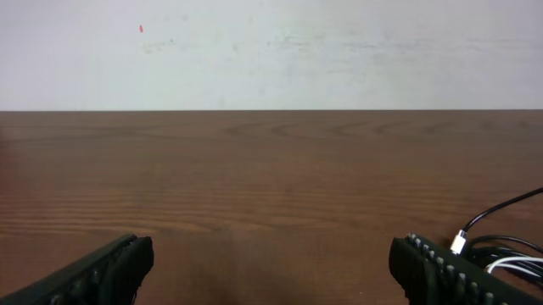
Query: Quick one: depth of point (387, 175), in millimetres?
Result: Roughly 418mm.
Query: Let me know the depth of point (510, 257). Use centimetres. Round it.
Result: I'd say 27cm.
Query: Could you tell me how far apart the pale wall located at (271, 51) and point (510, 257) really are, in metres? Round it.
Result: I get 0.49m.
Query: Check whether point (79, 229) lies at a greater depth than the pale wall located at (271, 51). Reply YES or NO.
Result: NO
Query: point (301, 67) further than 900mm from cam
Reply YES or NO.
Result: NO
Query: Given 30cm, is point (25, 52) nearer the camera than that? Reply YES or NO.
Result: NO
